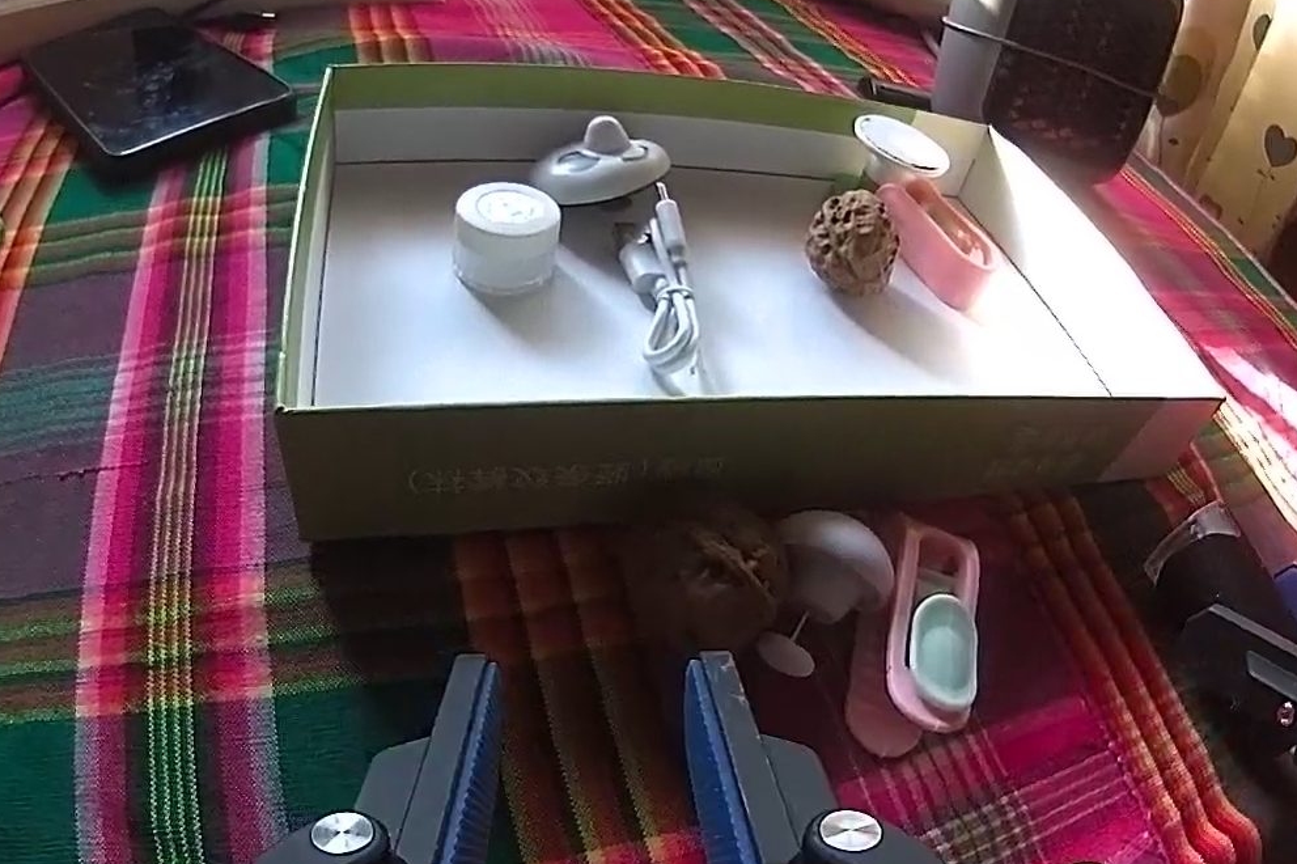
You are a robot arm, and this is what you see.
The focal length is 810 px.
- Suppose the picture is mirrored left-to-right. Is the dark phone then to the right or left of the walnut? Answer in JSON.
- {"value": "right"}
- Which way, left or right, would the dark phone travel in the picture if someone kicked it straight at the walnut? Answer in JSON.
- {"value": "right"}
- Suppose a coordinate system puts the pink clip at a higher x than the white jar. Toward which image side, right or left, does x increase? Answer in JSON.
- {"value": "right"}
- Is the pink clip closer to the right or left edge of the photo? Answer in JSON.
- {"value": "right"}
